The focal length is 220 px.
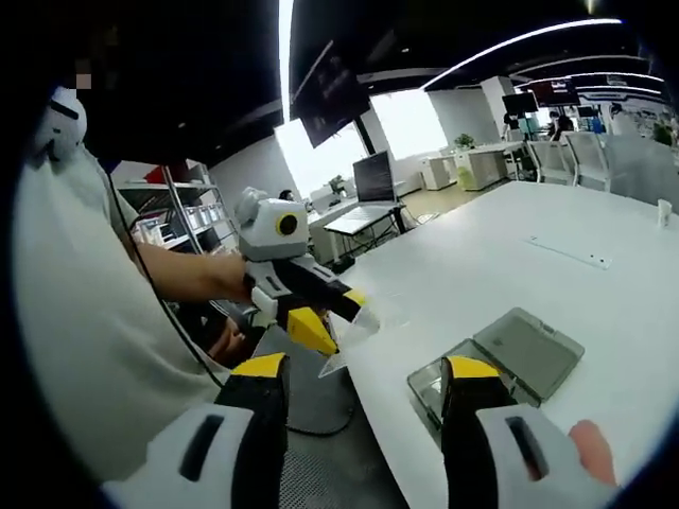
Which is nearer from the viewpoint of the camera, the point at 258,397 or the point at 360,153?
the point at 258,397

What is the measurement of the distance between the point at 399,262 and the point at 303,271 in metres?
0.511

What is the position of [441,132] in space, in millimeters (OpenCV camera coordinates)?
(2042, -3043, 4526)

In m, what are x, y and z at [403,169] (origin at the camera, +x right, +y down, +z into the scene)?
(1.042, -1.997, 4.704)

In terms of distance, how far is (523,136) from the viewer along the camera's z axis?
277.1cm

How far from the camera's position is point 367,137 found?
0.970 metres

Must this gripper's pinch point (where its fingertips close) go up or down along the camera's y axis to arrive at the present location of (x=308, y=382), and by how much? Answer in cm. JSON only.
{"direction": "down", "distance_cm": 15.0}

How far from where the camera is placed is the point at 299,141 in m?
3.930

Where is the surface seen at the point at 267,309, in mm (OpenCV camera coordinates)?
(-80, 46, 184)

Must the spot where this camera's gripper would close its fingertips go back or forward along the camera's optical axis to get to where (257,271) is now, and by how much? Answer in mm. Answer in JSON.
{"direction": "forward", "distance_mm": 82}

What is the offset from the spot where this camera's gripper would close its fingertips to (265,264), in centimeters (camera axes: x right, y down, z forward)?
(-10.9, -4.8, 9.6)

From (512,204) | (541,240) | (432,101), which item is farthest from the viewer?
(432,101)

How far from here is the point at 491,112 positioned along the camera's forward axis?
435.9 cm

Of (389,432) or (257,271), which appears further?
(389,432)

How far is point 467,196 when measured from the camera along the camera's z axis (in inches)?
131.20

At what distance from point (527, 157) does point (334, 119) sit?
12.523ft

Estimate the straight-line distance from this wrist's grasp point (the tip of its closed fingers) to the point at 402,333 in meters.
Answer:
0.329

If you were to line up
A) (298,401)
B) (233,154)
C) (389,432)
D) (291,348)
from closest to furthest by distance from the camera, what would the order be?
1. (389,432)
2. (298,401)
3. (291,348)
4. (233,154)

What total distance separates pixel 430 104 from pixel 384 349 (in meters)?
5.772

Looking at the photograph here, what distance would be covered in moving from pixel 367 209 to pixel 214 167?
14.655 ft

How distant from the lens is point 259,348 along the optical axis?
0.978ft

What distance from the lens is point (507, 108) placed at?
246.9 cm

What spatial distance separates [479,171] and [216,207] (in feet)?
14.087

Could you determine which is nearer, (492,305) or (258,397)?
(258,397)

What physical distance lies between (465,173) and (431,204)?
3.001 ft

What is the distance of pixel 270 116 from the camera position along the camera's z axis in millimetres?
3443

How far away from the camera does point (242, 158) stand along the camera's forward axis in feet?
12.622
